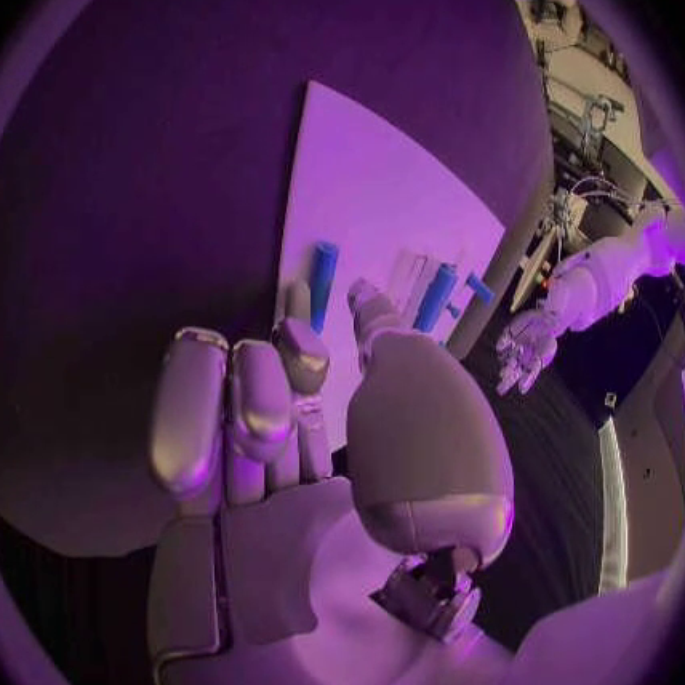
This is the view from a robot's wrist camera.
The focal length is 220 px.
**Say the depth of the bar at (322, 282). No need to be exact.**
14 cm

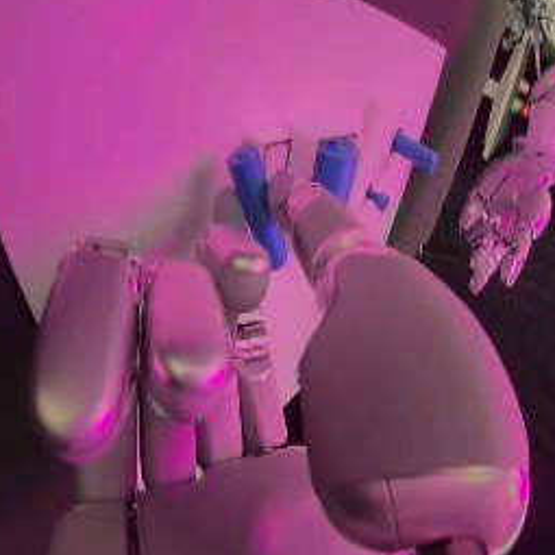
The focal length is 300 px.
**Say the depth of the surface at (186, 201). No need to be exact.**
14 cm

